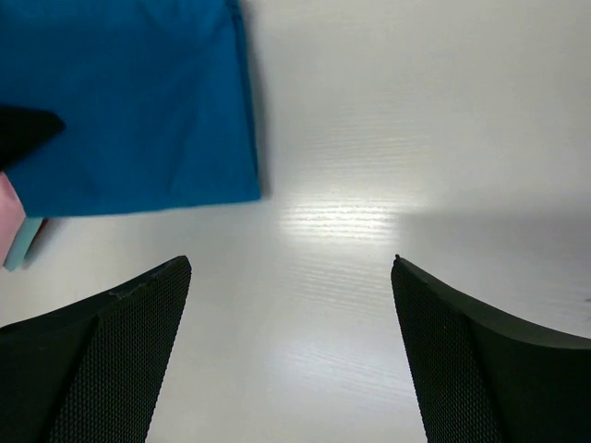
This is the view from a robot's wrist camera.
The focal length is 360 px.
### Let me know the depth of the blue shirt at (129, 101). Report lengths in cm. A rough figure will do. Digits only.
32

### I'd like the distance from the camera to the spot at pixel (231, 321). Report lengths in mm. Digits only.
388

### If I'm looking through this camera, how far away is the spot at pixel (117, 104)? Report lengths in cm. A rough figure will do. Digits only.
32

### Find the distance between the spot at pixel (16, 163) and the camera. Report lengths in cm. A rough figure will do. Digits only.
28

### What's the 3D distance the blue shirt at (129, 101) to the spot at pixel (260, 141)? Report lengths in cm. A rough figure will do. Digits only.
12

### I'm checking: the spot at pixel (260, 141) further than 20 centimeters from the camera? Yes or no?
yes

